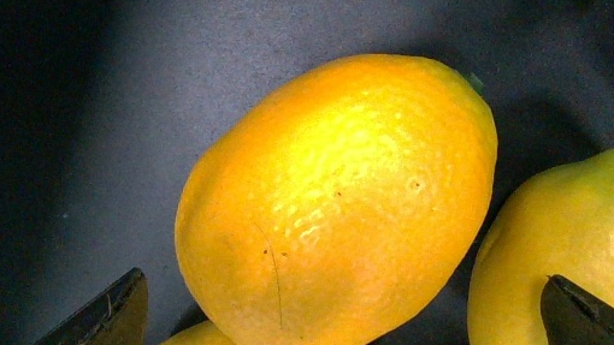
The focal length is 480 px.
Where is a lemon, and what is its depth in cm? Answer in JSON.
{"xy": [326, 218], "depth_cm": 9.5}
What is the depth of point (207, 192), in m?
0.110
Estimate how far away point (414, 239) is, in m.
0.097
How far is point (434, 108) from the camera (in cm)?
10.0
